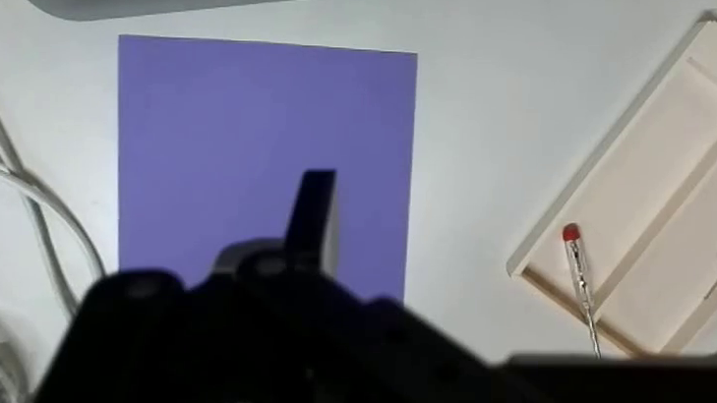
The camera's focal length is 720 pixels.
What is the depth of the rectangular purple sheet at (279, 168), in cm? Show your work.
Physical size ≈ 25.8 cm
Edge pixels: (119, 159), (409, 176)
Size in the image = sqrt((409 - 119)^2 + (176 - 159)^2) = 290 px
Depth = focal length * physical size / size in the image = 720 * 25.8 / 290 = 64.1 cm
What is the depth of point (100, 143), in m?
0.63
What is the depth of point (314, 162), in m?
0.65
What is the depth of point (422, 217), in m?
0.67
